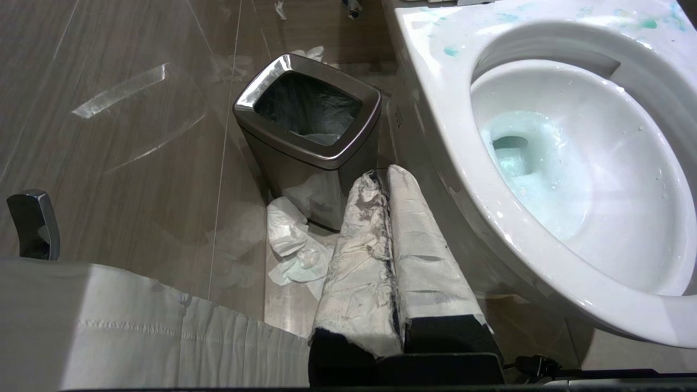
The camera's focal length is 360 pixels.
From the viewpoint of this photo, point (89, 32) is 32.1 centimetres away.
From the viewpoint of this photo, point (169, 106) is 44.6 centimetres away.
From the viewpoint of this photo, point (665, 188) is 47.7 centimetres away.
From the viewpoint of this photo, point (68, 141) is 29.3 centimetres away.
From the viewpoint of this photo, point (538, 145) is 63.4 centimetres away.
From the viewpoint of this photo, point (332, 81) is 66.0 centimetres away.
